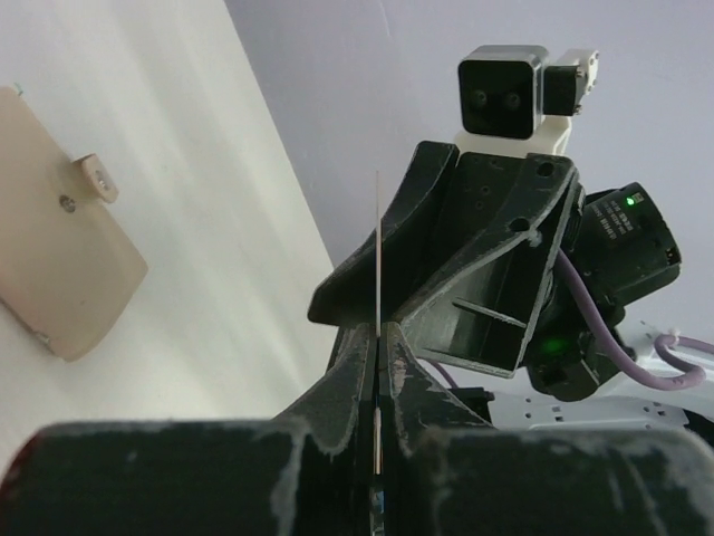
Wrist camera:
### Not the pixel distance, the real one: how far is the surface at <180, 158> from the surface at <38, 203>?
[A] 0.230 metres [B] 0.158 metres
B

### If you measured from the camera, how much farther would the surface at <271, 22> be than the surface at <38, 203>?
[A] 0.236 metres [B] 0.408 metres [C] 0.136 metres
B

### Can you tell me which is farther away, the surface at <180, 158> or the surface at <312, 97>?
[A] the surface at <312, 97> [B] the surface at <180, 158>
A

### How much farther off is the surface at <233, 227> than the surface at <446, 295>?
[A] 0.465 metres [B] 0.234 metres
B

